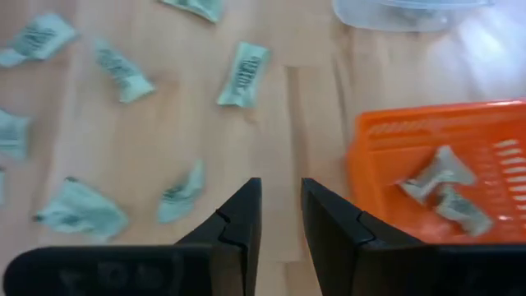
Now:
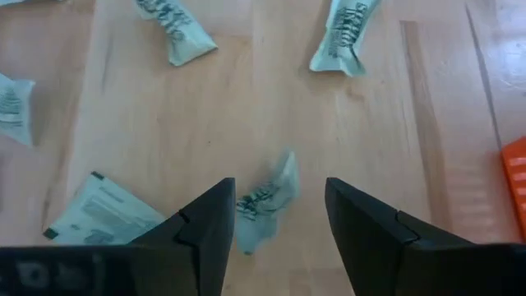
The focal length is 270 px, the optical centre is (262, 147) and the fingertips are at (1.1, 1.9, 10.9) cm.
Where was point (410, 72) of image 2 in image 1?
[290, 104]
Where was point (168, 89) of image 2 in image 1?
[119, 119]
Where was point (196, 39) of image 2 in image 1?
[139, 86]
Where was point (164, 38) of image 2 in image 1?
[115, 86]
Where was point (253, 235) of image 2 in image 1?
[170, 212]
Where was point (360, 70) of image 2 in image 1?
[249, 103]
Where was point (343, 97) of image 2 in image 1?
[242, 122]
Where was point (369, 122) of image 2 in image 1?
[259, 139]
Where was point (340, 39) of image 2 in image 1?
[238, 82]
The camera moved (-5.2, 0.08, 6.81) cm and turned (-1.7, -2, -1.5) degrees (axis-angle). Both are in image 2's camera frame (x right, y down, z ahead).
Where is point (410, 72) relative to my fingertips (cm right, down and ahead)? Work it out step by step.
Match in image 1: (290, 104)
Lens distortion: small
With the camera's turn undone = (290, 104) rotated by (1.7, 2, 1.5) degrees = (301, 96)
Disparity in x = 301 - 410 = -109 px
Pixels from centre = 301 - 262 = 39 px
Depth = (focal length × move right - pixels from centre × move ahead) / disparity = (270 × (-5.2) - 39 × 6.81) / (-109) = (-1404 - 265.59) / (-109) = -1669.59 / (-109) = 15.3 cm
Right of the camera = (x - centre x) × depth / focal length = (410 - 262) × 15.3 / 270 = 8.4 cm
Down from the camera = (y - centre y) × depth / focal length = (72 - 147) × 15.3 / 270 = -4.2 cm
From the fingertips = (right, down, depth) - fingertips = (8.4, -4.2, 15.3) - (1.1, 1.9, 10.9) = (7.3, -6.1, 4.4) cm
Between the fingers? no
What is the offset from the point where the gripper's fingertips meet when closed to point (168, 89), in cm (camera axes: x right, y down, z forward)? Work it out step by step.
Match in image 1: (119, 119)
Lens distortion: small
With the camera's turn undone = (119, 119) rotated by (1.7, 2, 1.5) degrees = (131, 108)
Disparity in x = 131 - 168 = -37 px
Pixels from centre = 131 - 262 = -131 px
Depth = (focal length × move right - pixels from centre × move ahead) / disparity = (270 × (-5.2) - (-131) × 6.81) / (-37) = (-1404 - (-892.11)) / (-37) = -511.89 / (-37) = 13.8 cm
Right of the camera = (x - centre x) × depth / focal length = (168 - 262) × 13.8 / 270 = -4.8 cm
Down from the camera = (y - centre y) × depth / focal length = (89 - 147) × 13.8 / 270 = -3.0 cm
From the fingertips = (right, down, depth) - fingertips = (-4.8, -3.0, 13.8) - (1.1, 1.9, 10.9) = (-5.9, -4.9, 2.9) cm
Between the fingers? no
